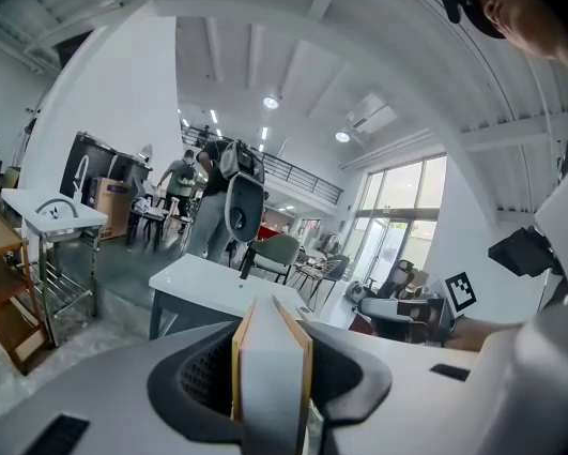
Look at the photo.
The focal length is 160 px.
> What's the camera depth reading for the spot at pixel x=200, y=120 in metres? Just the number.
5.46
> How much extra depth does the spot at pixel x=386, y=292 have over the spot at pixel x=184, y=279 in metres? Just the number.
1.87
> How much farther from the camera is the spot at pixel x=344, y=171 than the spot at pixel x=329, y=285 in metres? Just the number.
4.44
